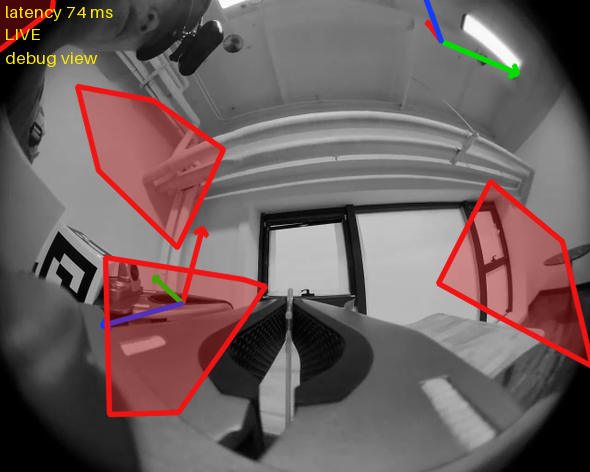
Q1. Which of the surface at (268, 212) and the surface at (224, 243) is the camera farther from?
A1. surface at (268, 212)

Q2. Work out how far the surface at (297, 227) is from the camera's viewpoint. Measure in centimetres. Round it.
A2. 137

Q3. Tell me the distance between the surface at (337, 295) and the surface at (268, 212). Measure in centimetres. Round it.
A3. 103

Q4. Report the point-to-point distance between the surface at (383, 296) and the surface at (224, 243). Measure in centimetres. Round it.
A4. 145

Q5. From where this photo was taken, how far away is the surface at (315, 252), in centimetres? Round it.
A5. 128

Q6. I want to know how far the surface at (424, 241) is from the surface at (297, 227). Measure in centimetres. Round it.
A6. 130

